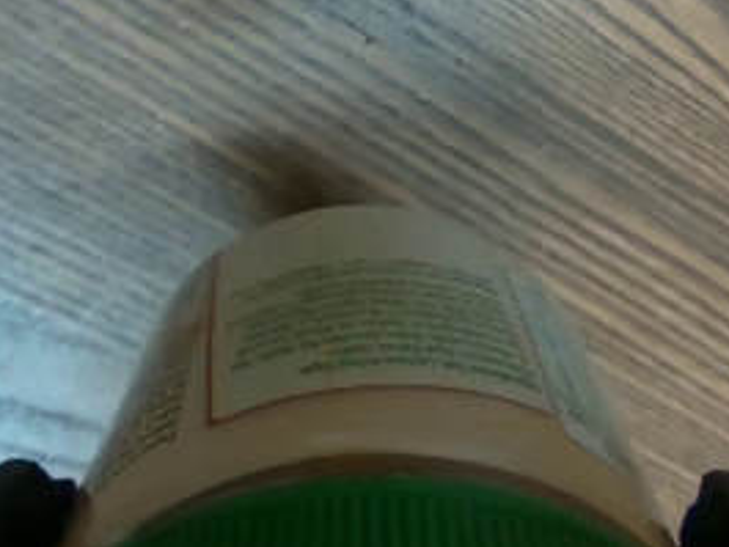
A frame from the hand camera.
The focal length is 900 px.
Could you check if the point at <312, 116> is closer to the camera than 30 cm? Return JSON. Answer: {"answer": true}
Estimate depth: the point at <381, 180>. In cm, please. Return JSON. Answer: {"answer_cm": 17.8}
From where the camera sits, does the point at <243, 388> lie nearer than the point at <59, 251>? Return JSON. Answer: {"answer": true}
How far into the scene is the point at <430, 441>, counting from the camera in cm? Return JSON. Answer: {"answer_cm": 7.7}
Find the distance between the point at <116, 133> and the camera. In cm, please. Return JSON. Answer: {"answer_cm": 16.6}
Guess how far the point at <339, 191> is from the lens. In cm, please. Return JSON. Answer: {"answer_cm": 17.7}
